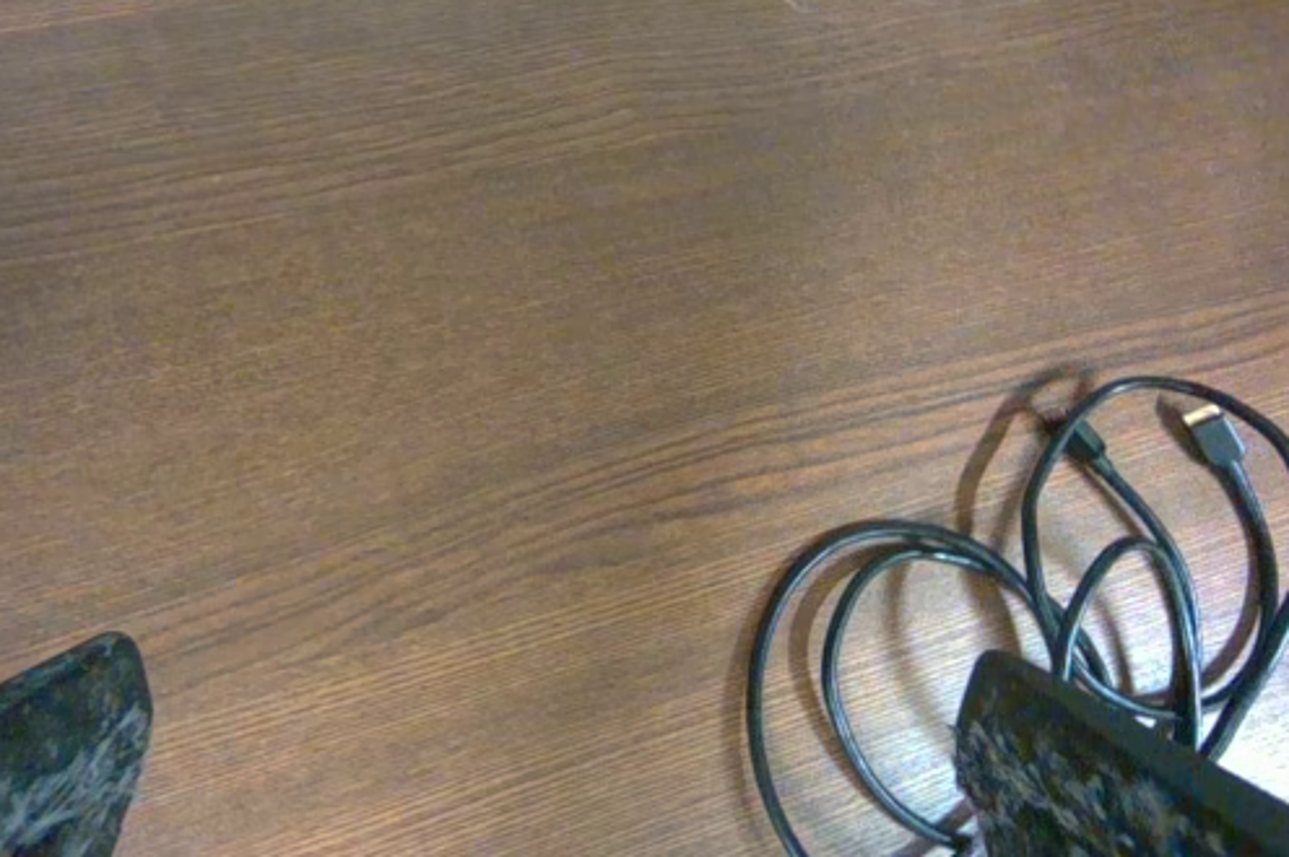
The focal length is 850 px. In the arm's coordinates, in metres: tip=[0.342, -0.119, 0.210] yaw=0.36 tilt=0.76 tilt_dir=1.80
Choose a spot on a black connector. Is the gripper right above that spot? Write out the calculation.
Black connector: pixel (1207, 424)
Spot straight below the gripper: (490, 659)
Gap right in the picture ≈ 0.310 m
Gap up in the picture ≈ 0.099 m
Picture right, in the arm's axes = (cos(yaw), sin(yaw)) = (cos(0.36), sin(0.36)) = (0.936, 0.352)
Picture up, in the arm's axes = (-sin(yaw), cos(yaw)) = (-0.352, 0.936)
Move = gap right × picture right + gap up × picture up = 0.310 × (0.936, 0.352) + 0.099 × (-0.352, 0.936) = (0.255, 0.202) m
Target = tip + move = (0.342, -0.119) + (0.255, 0.202) = (0.597, 0.083) m
Length of the move = √(0.255² + 0.202²) = 0.325 m
Lined up (within 0.02 m)? 0.325 ≥ 0.02, so no
